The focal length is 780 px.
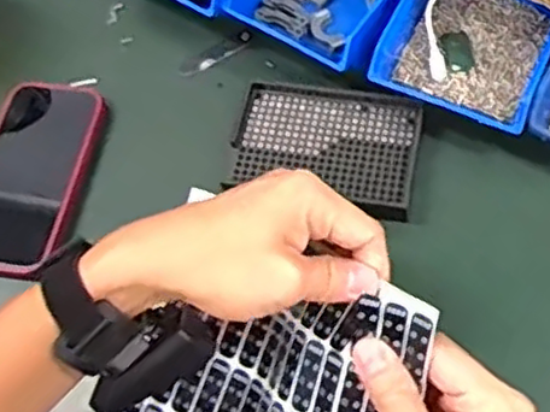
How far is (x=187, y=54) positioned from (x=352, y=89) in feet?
0.483

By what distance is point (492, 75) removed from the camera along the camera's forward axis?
57.1 centimetres

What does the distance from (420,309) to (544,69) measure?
0.719ft

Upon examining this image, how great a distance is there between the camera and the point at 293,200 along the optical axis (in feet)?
1.344

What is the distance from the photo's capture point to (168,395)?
51.9cm

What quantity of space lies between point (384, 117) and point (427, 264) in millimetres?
119

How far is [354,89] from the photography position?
59.3cm

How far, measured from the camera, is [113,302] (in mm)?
415

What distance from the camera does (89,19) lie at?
0.685 m

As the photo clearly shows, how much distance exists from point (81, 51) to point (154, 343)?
31.6 centimetres

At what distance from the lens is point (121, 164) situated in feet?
2.070

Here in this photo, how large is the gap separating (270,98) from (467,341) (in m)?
0.230

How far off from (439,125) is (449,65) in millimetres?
47

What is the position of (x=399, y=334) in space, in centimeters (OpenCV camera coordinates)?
(6.6, 6.6, 40.9)

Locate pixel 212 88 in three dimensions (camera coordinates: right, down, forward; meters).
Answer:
(-0.048, -0.096, 0.639)

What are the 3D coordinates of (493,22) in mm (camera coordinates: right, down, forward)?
(169, -142, 581)

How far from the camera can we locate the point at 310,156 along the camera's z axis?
0.579 meters

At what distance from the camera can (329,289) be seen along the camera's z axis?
1.416 feet

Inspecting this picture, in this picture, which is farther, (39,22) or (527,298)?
(39,22)
